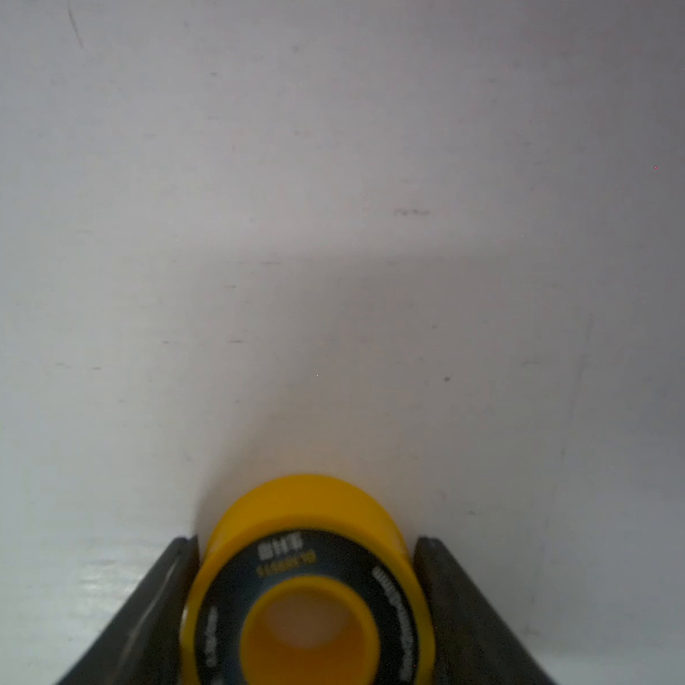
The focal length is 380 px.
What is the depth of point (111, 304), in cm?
9.7
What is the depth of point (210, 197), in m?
0.10
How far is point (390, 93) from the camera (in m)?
0.09
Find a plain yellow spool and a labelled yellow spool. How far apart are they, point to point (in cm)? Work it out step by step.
Plain yellow spool: pixel (327, 500), depth: about 8.5 cm
Labelled yellow spool: pixel (304, 550), depth: about 7.7 cm
Gap in the image plane: about 0.8 cm
Depth gap = 8.5 - 7.7 = 0.8 cm
Distance = sqrt(gap in the image plane^2 + depth gap^2) = sqrt(0.8^2 + 0.8^2) = 1.1 cm
